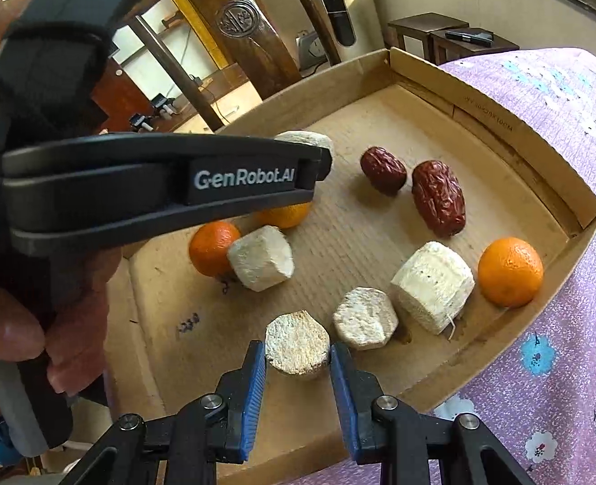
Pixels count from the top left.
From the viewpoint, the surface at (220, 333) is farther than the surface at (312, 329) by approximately four centimetres.
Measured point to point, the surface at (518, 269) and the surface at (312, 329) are ten centimetres apart.
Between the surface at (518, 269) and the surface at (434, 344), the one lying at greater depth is the surface at (434, 344).
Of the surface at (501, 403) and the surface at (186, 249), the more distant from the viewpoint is the surface at (186, 249).
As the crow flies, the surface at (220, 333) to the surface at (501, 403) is seventeen centimetres.
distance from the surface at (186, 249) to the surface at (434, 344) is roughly eighteen centimetres
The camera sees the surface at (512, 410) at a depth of nine centimetres.
